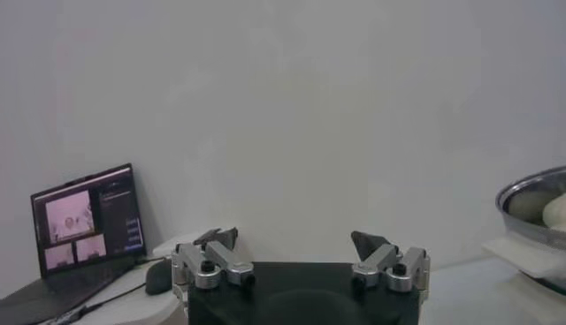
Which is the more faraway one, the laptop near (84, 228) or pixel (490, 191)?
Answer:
The laptop near (84, 228).
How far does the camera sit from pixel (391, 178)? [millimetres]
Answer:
Approx. 679 mm.
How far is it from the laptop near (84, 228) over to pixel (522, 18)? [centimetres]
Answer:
Approx. 118.3 cm.
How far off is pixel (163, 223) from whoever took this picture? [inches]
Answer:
Approx. 31.7 in.
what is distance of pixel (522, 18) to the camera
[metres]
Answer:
Approx. 0.595 m.
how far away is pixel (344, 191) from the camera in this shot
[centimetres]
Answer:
Approx. 70.3 cm.
